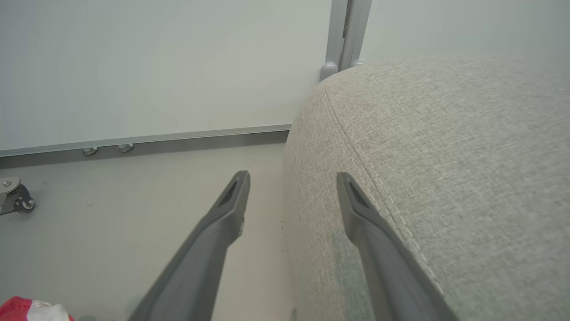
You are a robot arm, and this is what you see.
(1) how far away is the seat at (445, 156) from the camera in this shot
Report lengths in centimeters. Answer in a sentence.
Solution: The seat at (445, 156) has a depth from the camera of 11.9 centimeters.
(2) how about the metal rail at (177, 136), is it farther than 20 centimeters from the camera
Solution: Yes.
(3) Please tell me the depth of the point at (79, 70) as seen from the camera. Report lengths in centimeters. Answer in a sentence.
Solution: In camera coordinates, the point at (79, 70) has a depth of 41.1 centimeters.
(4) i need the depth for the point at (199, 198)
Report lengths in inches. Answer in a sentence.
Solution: From the viewpoint of this photo, the point at (199, 198) is 19.2 inches away.
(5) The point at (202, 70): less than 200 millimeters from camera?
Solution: No.
